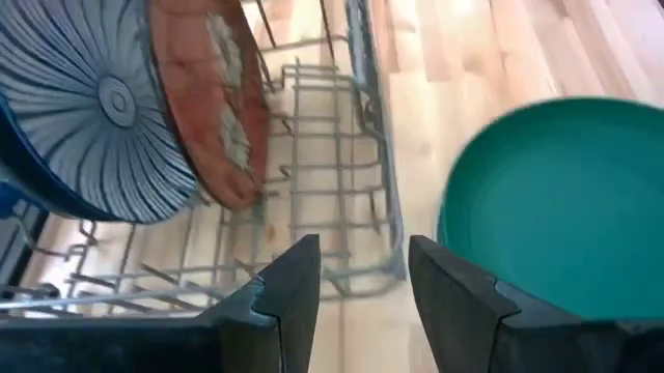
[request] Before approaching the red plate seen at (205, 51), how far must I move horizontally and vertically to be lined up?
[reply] Correction is 10.4 cm to the left and 6.7 cm up.
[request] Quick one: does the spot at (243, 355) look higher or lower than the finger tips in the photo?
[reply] In the photo, the spot at (243, 355) appears lower than the finger tips.
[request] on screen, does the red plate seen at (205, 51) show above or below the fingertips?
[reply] In the 2D image, the red plate seen at (205, 51) is above the fingertips.
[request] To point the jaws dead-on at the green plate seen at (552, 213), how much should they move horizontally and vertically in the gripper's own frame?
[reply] In the tool frame, pointing the fingers straight at the green plate seen at (552, 213) calls for a shift of 18.5 cm to the right and 6.7 cm down.
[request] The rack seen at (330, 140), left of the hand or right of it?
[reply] Left for the rack.
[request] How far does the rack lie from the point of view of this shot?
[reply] 37.7 cm, roughly.
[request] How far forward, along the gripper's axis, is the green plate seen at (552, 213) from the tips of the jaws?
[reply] Looks like 17.9 cm.
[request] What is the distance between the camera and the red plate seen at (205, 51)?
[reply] The camera is 24.1 cm from the red plate seen at (205, 51).
